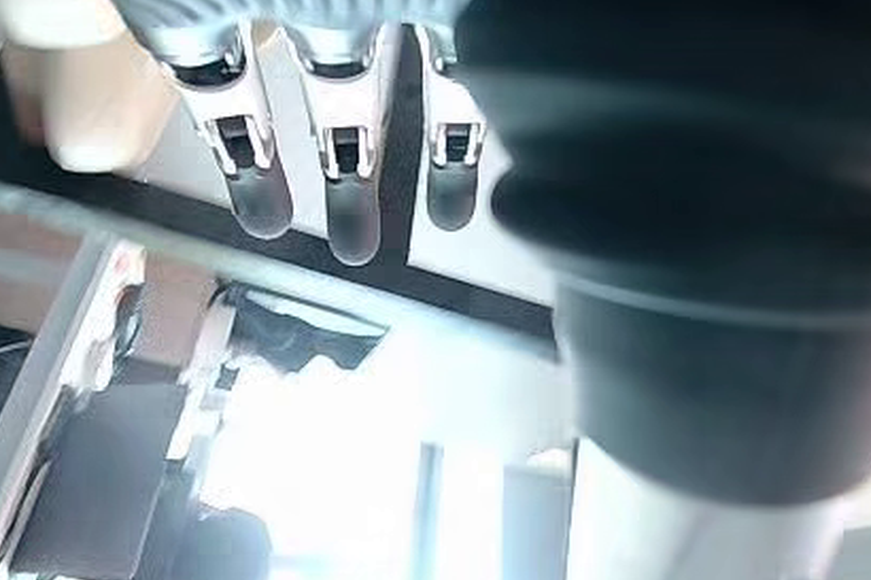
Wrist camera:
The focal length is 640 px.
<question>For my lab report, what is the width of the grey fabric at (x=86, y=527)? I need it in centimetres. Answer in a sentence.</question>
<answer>The width across the grey fabric at (x=86, y=527) works out to 17.9 centimetres.</answer>
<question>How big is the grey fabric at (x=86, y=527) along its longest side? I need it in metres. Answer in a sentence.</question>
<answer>From one end to the other, the grey fabric at (x=86, y=527) is roughly 0.304 metres.</answer>
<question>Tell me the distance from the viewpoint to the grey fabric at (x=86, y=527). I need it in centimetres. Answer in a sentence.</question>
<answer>In this image, the depth of the grey fabric at (x=86, y=527) is roughly 95.9 centimetres.</answer>
